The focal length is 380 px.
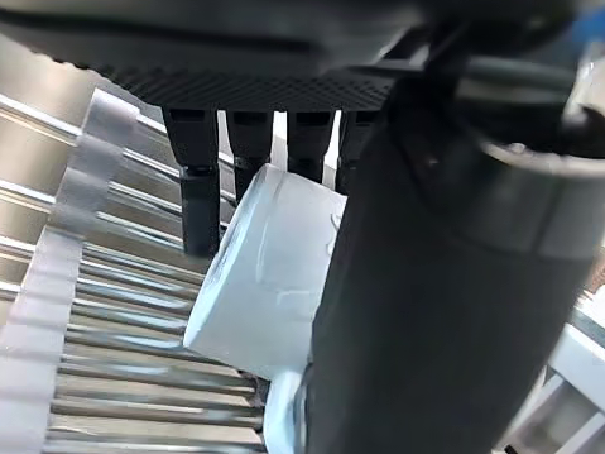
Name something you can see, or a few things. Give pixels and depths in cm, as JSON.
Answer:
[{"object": "cup", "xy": [269, 261], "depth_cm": 10.4}]

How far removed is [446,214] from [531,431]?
0.609 feet

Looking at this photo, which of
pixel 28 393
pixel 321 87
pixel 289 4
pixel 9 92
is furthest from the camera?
pixel 9 92

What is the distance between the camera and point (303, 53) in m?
0.053

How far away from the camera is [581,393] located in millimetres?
172

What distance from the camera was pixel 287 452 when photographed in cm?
9.1

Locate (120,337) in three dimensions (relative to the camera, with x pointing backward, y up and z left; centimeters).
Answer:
(-12.4, -3.7, 6.1)

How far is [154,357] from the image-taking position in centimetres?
12.6

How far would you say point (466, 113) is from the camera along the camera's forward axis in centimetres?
5.0

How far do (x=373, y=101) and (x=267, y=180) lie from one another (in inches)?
1.80

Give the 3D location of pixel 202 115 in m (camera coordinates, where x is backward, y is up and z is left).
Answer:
(-0.108, 0.033, 0.029)

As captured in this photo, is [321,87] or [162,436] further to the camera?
[162,436]

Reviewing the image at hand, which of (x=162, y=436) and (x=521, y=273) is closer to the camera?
(x=521, y=273)

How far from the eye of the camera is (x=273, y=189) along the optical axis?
4.43 inches

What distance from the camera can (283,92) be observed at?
73mm

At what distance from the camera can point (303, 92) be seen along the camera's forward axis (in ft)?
0.241

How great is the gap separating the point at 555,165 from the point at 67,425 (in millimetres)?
116

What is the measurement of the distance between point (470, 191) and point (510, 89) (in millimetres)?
17
